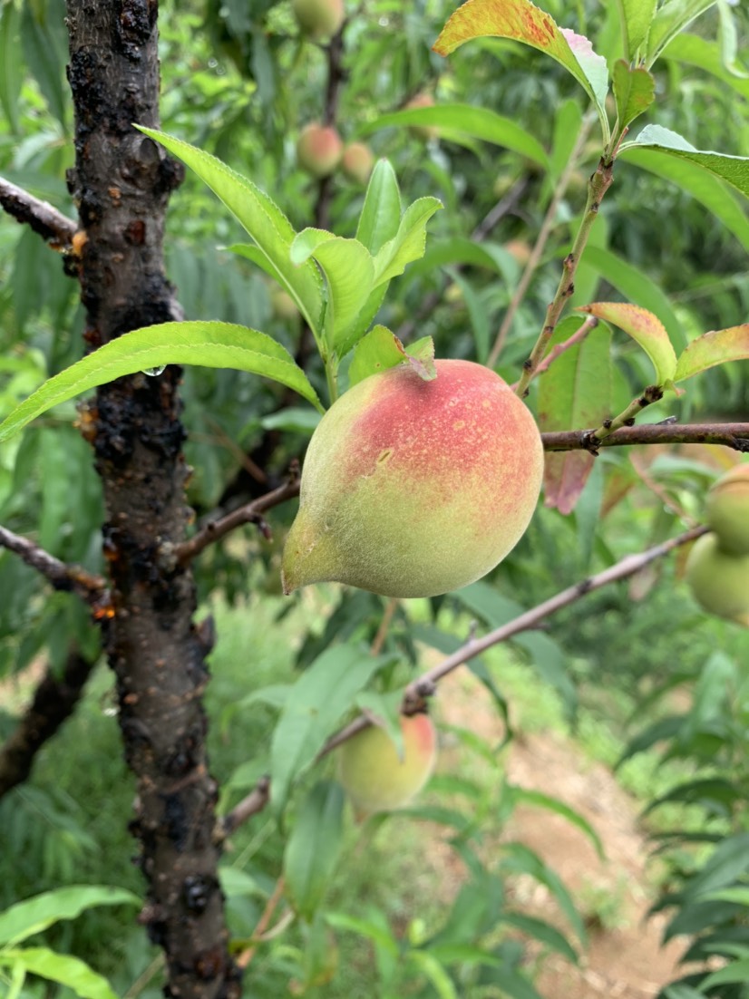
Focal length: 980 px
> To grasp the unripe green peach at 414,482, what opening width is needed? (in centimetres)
4.4 centimetres
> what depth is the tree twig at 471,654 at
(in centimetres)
33.2 centimetres
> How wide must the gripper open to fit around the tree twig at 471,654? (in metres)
0.005 metres
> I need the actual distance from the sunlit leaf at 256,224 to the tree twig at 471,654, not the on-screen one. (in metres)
0.184 metres
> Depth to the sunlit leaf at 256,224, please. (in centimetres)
19.2 centimetres
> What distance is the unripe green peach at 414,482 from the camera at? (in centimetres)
18.7 centimetres
